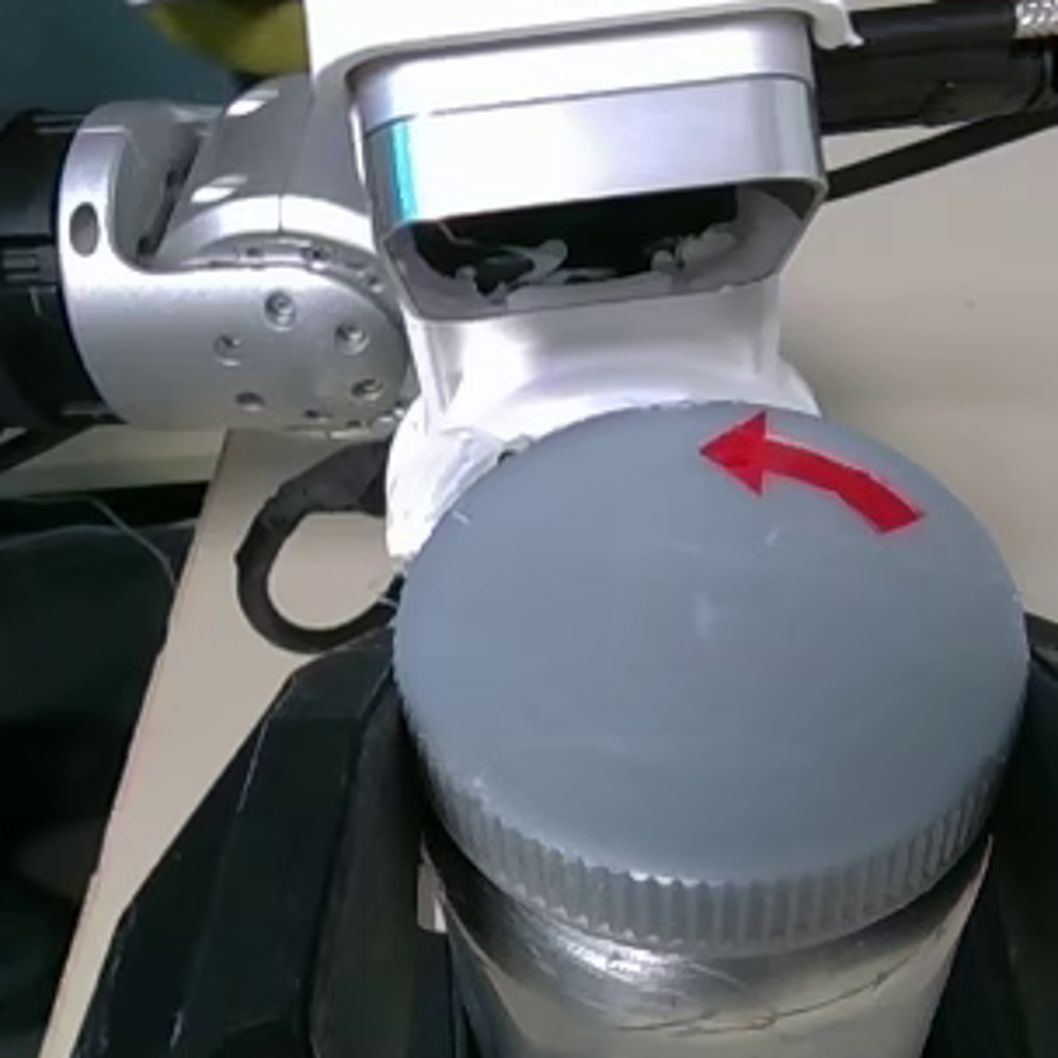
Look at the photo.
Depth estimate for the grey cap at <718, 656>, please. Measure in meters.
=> The grey cap at <718, 656> appears at a camera distance of 0.103 meters.
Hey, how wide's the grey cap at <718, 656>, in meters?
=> The grey cap at <718, 656> is approximately 0.048 meters in width.
